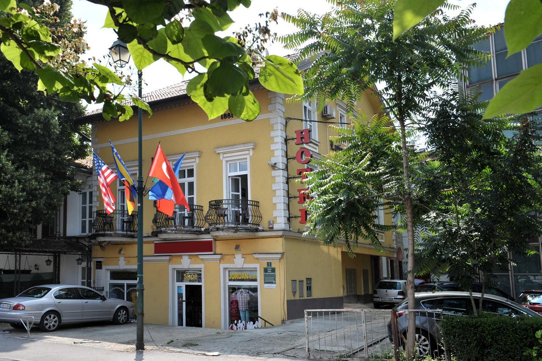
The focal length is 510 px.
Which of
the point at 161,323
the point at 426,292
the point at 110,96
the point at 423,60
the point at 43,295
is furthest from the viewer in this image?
the point at 161,323

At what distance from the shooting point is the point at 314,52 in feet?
34.5

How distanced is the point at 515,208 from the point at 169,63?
8.59 meters

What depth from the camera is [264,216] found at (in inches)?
759

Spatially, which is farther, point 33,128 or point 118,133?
point 118,133

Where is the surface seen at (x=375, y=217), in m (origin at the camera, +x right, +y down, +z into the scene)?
(2.22, 0.79, 10.84)

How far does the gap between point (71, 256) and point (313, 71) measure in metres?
18.0

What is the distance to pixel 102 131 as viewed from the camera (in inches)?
936

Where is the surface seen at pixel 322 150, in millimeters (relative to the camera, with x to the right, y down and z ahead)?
(2289, -1336, 22516)

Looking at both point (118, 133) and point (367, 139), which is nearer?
point (367, 139)

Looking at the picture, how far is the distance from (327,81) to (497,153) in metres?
3.59

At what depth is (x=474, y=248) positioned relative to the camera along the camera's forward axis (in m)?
9.66

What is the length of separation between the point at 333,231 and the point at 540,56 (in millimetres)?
14263

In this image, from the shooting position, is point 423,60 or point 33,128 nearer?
point 423,60

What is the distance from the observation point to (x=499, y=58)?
2345cm

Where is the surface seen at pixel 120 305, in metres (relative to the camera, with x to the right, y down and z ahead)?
(-5.63, 4.68, 19.16)

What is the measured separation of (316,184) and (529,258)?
54.1 ft

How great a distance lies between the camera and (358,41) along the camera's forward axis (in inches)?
375

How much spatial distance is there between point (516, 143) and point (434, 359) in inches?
172

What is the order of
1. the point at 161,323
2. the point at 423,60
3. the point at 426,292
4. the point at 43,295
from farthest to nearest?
1. the point at 161,323
2. the point at 43,295
3. the point at 426,292
4. the point at 423,60

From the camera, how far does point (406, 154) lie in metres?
10.2

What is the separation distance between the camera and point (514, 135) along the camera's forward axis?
9.68 m

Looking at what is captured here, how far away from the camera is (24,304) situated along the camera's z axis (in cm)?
1597
